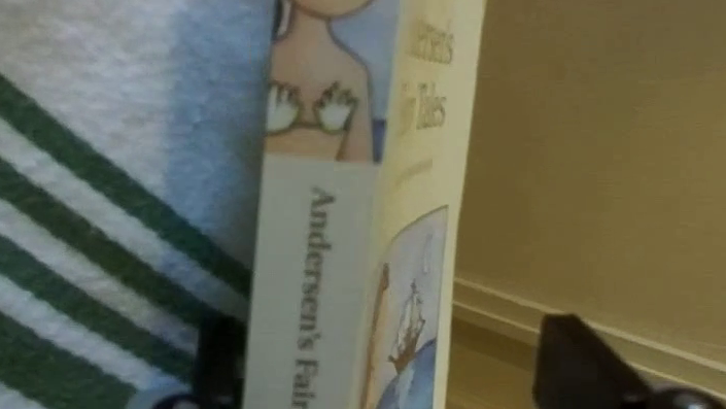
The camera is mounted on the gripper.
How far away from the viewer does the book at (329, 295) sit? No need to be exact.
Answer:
The range from the camera to the book at (329, 295) is 0.12 meters.
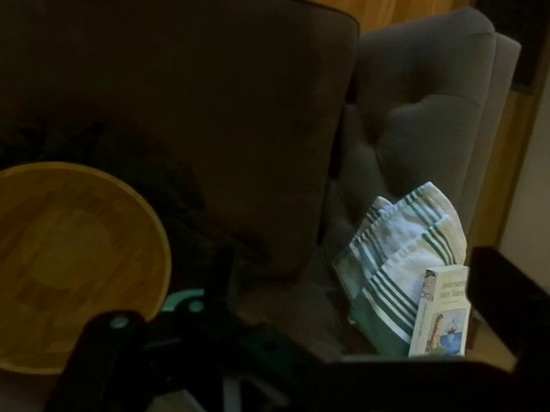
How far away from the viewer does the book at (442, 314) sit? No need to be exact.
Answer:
The range from the camera to the book at (442, 314) is 0.70 meters.
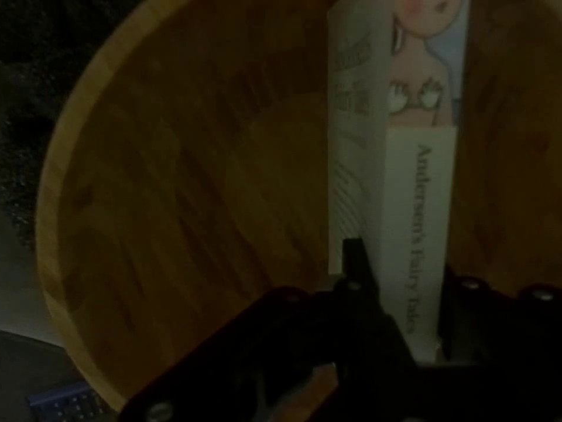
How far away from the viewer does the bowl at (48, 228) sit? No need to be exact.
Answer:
The range from the camera to the bowl at (48, 228) is 0.18 meters.
